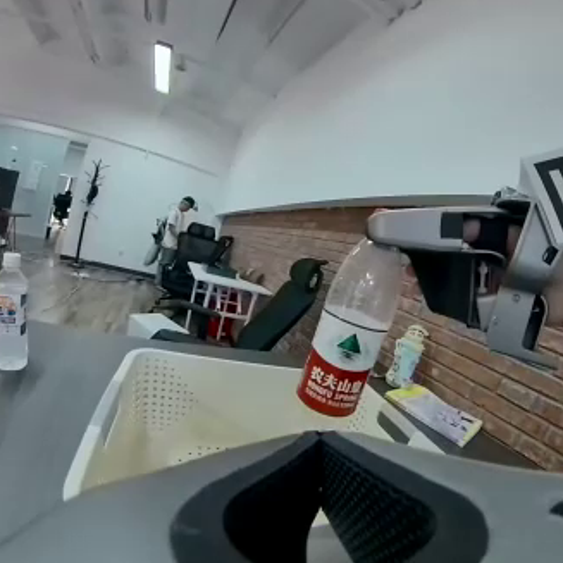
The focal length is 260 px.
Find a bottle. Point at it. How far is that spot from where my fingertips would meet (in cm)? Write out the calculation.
Where the fingertips would meet: at (331, 424), depth ≈ 11.0 cm
Bottle: at (346, 324), depth ≈ 21.5 cm
Ahead = object depth − fingertip depth = 21.5 − 11.0 = 10.5 cm
Right of the fingertips ≈ 2.0 cm
Down from the fingertips ≈ -3.6 cm
Distance = √(ahead² + right² + down²) = √(10.5² + 2.0² + (-3.6)²) = 11.3 cm
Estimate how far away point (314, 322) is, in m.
1.515
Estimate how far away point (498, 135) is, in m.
0.634
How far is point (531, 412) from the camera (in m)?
0.577
